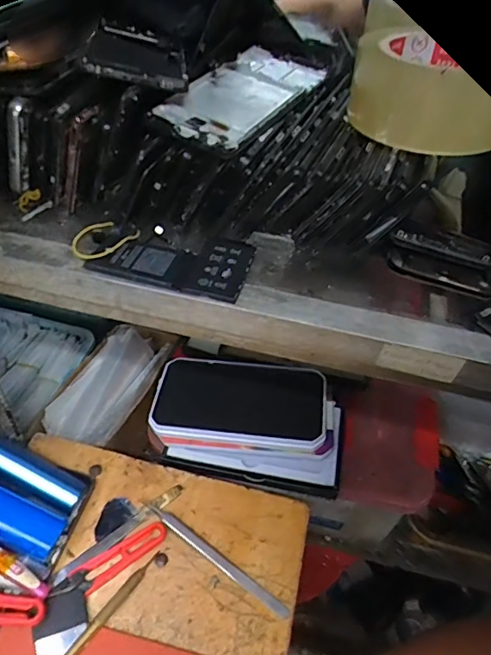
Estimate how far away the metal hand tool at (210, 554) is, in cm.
42.2
